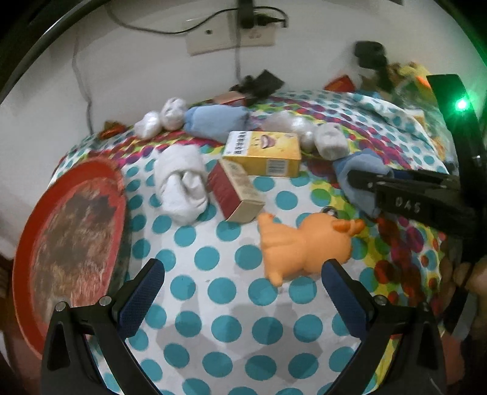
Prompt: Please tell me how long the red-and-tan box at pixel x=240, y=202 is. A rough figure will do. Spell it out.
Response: seven centimetres

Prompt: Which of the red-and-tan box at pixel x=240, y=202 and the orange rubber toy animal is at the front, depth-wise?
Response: the orange rubber toy animal

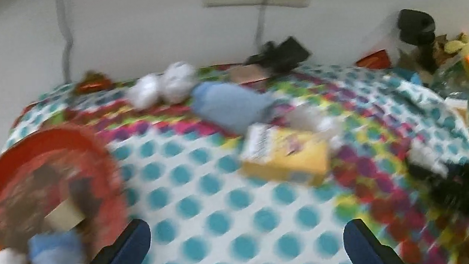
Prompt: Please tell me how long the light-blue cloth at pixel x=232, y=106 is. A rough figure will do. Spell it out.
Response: ten centimetres

